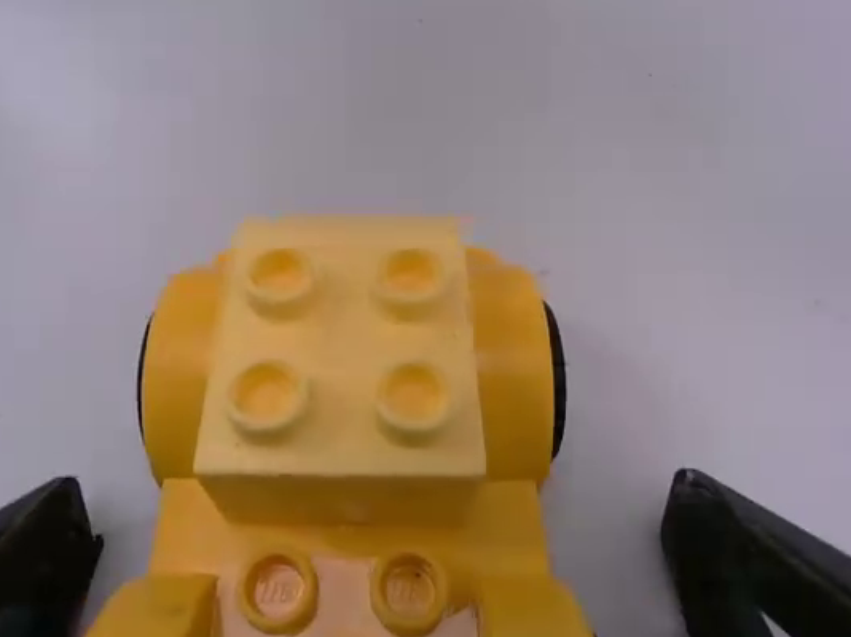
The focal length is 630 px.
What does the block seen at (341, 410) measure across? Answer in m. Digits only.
0.031
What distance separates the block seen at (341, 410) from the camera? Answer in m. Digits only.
0.071
